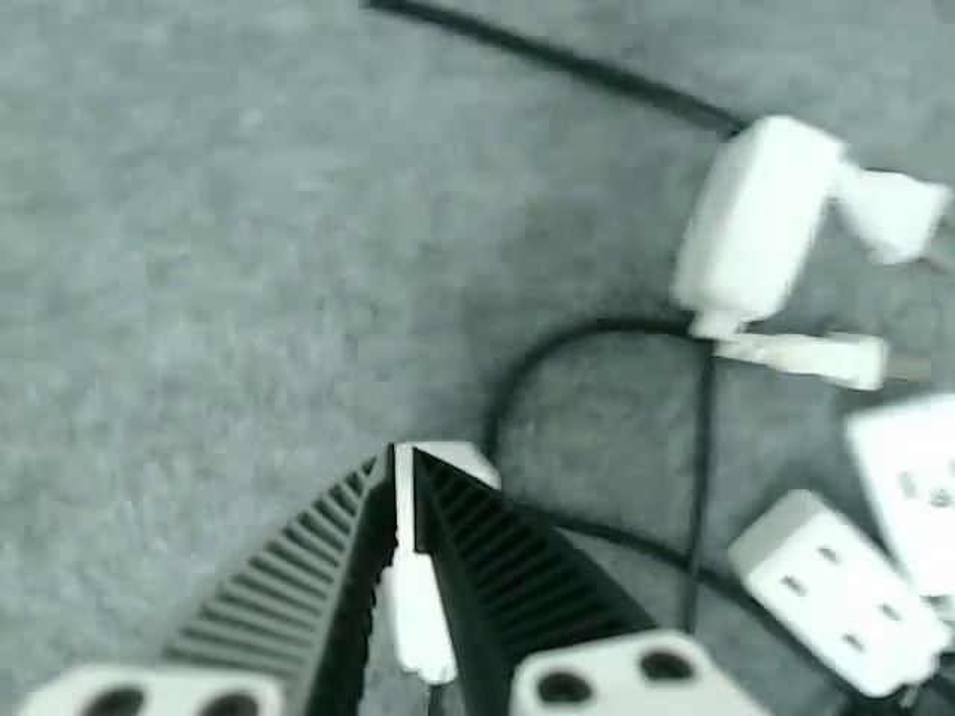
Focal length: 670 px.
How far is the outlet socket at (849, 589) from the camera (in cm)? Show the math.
True size ≈ 3.1 cm
Opposite edges: (800, 642), (882, 555)
Apparent size = sqrt((882 - 800)^2 + (642 - 555)^2) = 120 px
Depth = focal length * true size / apparent size = 670 * 3.1 / 120 = 17.3 cm
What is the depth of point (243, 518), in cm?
17.7
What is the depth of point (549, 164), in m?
0.191
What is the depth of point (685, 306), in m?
0.192
